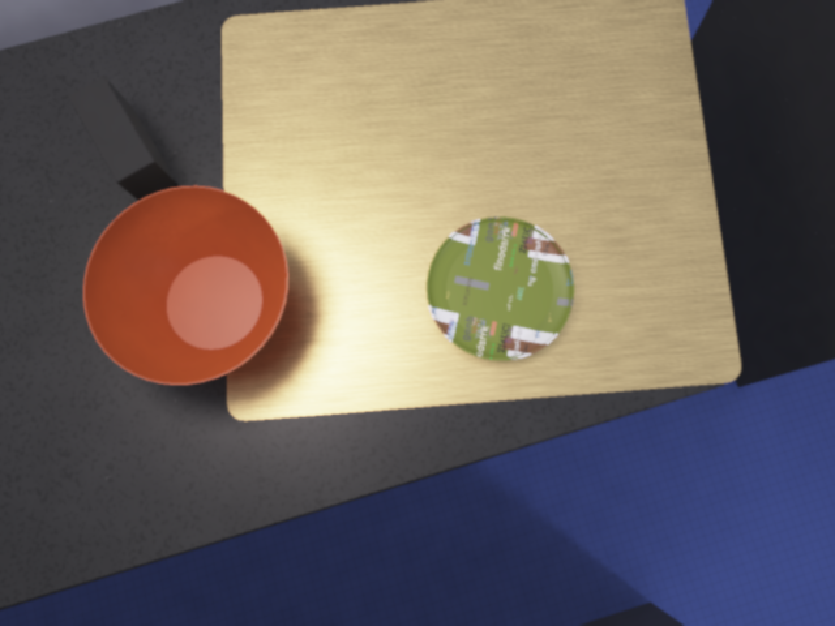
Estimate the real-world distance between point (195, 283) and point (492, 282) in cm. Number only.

30

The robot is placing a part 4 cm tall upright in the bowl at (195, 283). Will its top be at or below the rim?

Yes.

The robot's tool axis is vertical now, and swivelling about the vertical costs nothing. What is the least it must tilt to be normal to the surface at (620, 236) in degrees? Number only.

0

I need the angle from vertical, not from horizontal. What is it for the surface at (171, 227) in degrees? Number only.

30

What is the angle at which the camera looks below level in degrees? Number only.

78

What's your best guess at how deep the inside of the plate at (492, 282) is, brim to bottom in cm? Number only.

1

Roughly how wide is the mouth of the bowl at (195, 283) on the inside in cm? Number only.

18

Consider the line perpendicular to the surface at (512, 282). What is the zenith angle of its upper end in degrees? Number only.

0

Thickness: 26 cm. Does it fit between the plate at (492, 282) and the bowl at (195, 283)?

No.

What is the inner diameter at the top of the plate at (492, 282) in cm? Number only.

14

